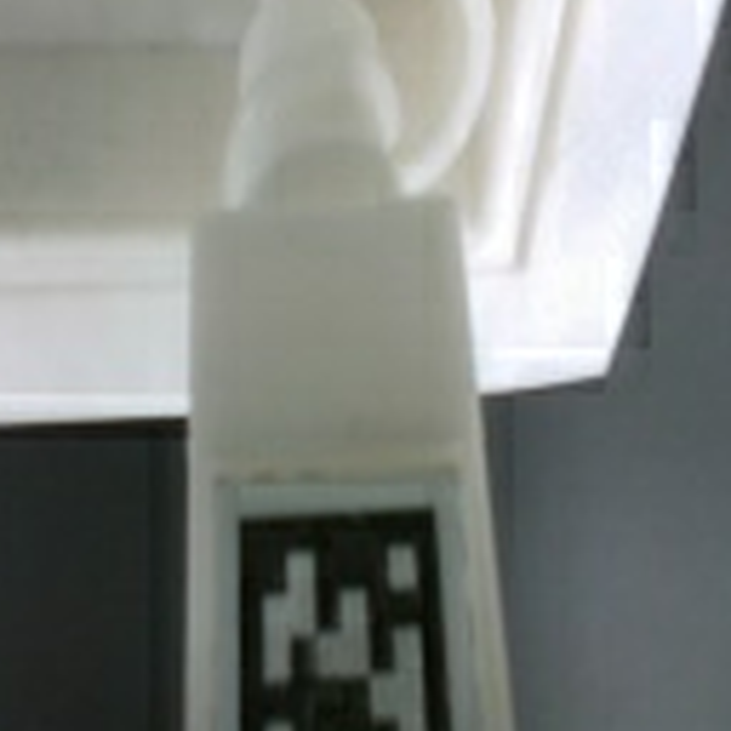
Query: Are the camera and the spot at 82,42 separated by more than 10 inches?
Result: No
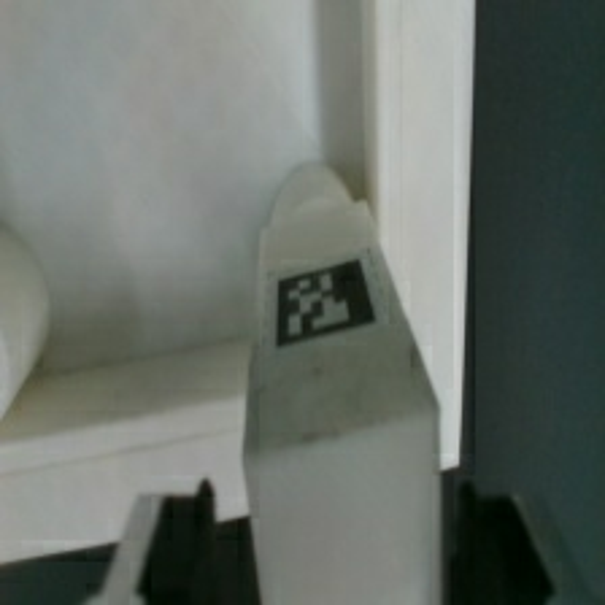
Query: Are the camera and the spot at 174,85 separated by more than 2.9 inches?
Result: Yes
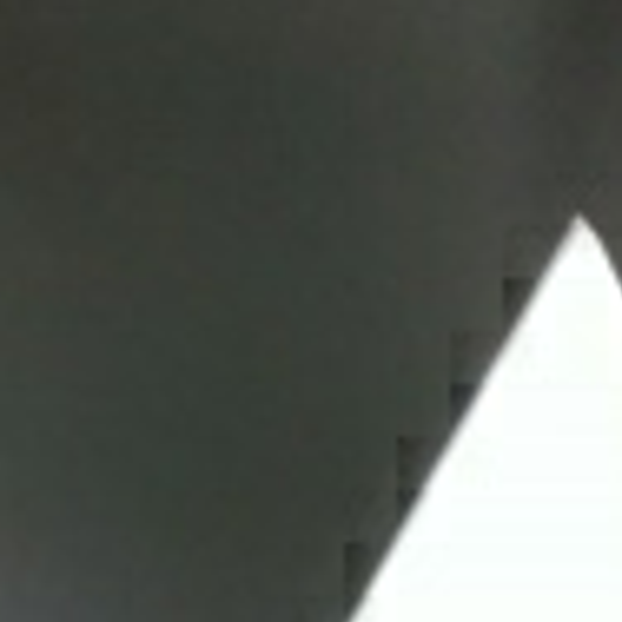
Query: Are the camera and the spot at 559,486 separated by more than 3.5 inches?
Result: Yes
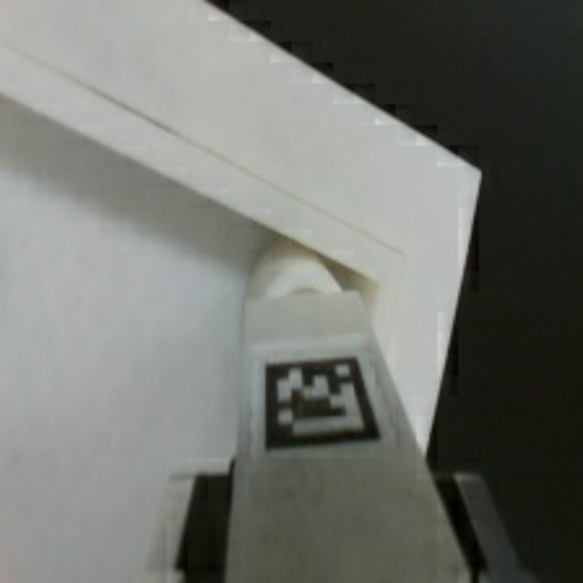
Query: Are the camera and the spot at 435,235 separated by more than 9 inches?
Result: No
